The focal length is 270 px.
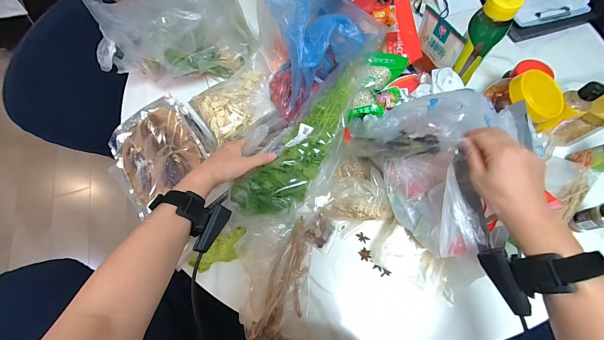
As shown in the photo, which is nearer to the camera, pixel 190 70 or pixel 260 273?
pixel 260 273

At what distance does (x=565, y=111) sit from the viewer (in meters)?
0.50

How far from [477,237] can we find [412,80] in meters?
0.39

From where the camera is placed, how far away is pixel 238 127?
0.62 metres

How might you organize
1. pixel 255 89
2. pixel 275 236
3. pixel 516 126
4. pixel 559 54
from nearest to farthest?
pixel 516 126 < pixel 275 236 < pixel 255 89 < pixel 559 54

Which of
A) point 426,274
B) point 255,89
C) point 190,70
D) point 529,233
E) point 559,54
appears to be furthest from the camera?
point 559,54

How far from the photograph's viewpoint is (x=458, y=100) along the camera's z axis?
1.371 feet

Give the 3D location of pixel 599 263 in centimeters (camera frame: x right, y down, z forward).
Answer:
(28.7, 9.0, 25.8)

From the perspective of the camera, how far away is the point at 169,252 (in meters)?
0.31

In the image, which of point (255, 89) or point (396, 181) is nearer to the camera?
point (396, 181)

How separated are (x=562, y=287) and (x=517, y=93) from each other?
0.36 meters

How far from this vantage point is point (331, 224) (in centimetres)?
55.4

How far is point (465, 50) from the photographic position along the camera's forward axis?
1.749 feet

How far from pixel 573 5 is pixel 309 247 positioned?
1.00 metres

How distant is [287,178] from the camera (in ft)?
1.53

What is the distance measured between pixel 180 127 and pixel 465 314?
67.1 cm

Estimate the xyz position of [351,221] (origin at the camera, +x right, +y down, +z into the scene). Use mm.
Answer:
(101, 105, 552)

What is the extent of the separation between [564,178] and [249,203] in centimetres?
64.5

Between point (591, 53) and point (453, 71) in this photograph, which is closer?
point (453, 71)

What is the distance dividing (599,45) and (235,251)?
1095 mm

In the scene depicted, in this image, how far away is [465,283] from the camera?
0.48 m

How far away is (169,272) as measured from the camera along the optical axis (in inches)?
12.54

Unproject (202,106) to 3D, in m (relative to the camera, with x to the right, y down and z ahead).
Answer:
(-0.235, -0.149, 0.631)
